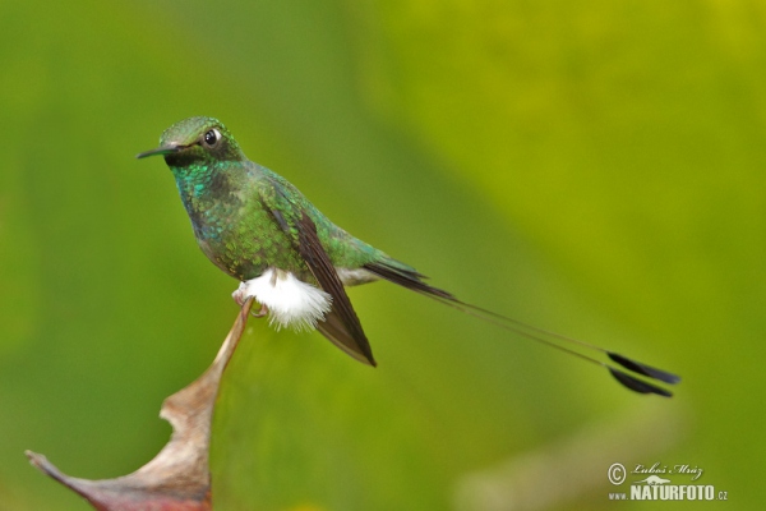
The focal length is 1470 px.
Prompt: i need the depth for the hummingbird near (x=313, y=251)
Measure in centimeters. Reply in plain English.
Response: The hummingbird near (x=313, y=251) sits 30.4 cm from the camera.

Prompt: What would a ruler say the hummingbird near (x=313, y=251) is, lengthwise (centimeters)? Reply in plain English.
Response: The actual length of the hummingbird near (x=313, y=251) is close to 11.8 cm.

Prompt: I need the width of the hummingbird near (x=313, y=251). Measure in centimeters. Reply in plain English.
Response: A gripper closing on the hummingbird near (x=313, y=251) needs an opening of about 2.4 cm.

